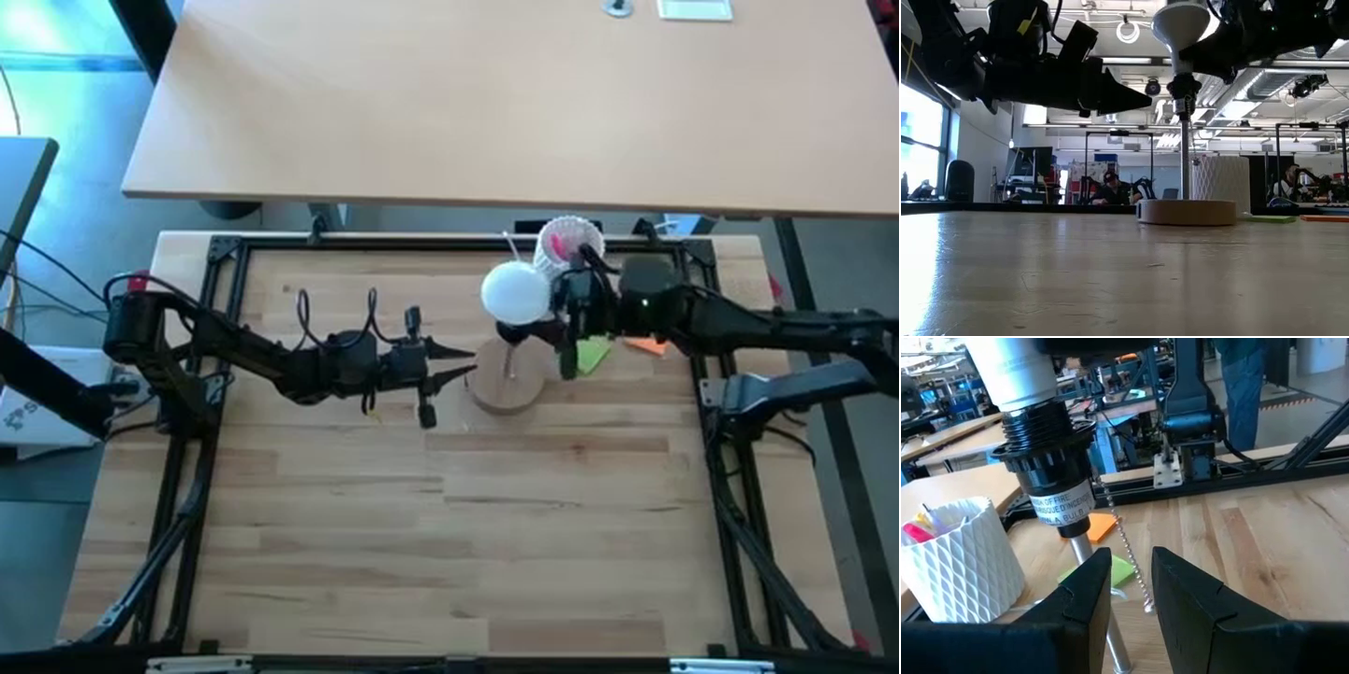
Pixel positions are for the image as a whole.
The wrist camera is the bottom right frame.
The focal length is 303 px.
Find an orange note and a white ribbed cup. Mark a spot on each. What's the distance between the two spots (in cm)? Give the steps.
Orange note: at (1101, 528), depth: about 47.7 cm
White ribbed cup: at (957, 562), depth: about 31.4 cm
Difference in the image plane: about 14.9 cm
Depth difference = 47.7 - 31.4 = 16.3 cm
Distance = sqrt(difference in the image plane^2 + depth difference^2) = sqrt(14.9^2 + 16.3^2) = 22.1 cm
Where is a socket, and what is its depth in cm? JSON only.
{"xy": [1046, 450], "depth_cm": 15.4}
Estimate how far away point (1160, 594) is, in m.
0.091
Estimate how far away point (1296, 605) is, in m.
0.273
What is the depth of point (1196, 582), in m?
0.076
